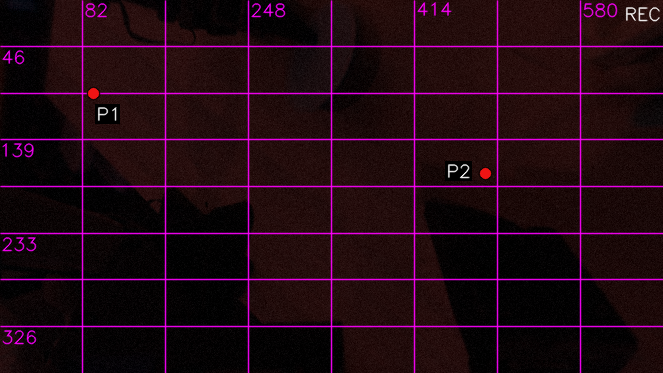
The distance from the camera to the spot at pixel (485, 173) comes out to 0.343 meters.
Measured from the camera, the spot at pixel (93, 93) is 0.691 meters away.
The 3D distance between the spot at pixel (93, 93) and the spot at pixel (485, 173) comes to 0.691 meters.
